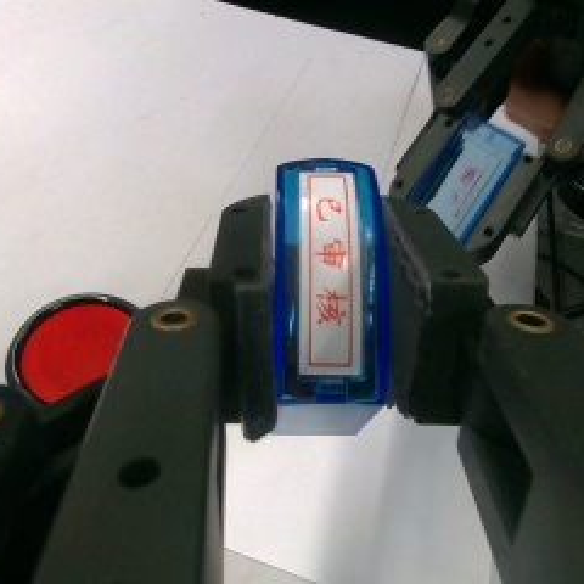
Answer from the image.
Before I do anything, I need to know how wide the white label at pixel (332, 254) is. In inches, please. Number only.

0.4

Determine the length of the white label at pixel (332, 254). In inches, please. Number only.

1.6

